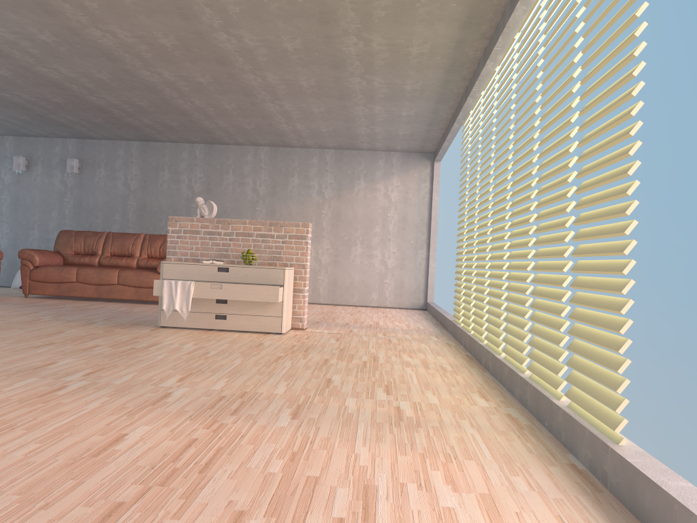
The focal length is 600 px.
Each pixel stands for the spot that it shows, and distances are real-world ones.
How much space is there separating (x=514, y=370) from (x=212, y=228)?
11.8ft

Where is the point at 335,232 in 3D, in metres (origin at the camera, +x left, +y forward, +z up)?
(0.20, 9.57, 0.46)

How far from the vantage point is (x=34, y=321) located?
553 centimetres

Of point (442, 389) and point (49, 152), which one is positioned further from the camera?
point (49, 152)

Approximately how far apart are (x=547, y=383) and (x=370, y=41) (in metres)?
3.23

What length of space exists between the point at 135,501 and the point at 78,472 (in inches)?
12.1

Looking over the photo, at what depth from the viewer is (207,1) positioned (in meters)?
4.24

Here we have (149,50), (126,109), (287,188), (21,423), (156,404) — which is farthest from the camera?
(287,188)

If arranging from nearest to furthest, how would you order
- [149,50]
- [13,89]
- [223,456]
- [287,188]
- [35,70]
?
[223,456]
[149,50]
[35,70]
[13,89]
[287,188]

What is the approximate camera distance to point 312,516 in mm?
1617

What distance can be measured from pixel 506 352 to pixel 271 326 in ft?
8.04

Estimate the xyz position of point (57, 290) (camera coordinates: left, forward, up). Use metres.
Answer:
(3.86, 8.01, -0.38)

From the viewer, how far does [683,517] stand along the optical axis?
146 centimetres

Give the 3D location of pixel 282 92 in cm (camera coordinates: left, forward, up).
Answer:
(71, 646, 181)

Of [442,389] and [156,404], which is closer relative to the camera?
[156,404]

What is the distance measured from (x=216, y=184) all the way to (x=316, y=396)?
7.16 m

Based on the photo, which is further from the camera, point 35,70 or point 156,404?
point 35,70

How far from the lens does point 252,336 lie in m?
5.25

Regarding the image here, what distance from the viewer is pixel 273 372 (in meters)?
3.63

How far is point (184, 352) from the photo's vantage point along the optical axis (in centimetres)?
422

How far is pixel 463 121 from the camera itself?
22.2ft

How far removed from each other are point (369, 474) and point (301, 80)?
4.76 meters

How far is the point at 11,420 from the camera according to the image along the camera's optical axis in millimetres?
2364
